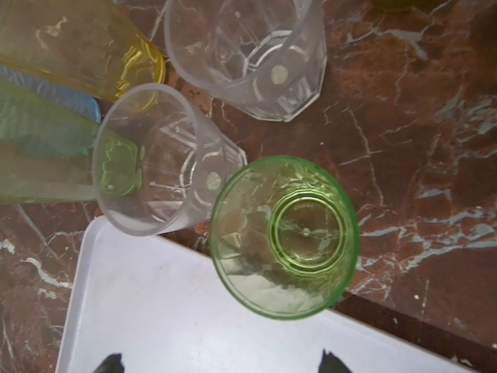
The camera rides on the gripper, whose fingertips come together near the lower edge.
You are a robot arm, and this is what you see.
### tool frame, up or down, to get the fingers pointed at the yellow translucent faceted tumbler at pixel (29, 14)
Up

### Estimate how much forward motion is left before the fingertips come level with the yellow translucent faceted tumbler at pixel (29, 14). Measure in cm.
13.3 centimetres

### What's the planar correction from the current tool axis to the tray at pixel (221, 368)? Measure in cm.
Right 0.1 centimetres, then down 12.7 centimetres

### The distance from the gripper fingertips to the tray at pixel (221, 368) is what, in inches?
6.1 inches

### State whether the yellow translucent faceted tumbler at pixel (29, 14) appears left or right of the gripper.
Left

